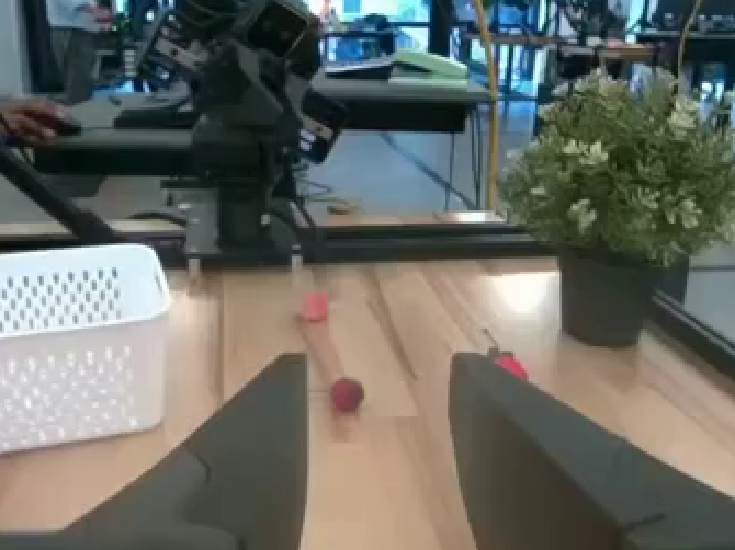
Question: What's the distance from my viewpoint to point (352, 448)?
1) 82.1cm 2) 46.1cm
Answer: 2

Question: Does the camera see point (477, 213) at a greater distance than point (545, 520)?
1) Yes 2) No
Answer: 1

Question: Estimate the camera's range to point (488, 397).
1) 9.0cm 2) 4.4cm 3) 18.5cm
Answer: 1

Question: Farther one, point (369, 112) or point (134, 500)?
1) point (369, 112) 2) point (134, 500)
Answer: 1

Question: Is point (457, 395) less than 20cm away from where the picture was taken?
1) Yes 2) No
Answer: 1

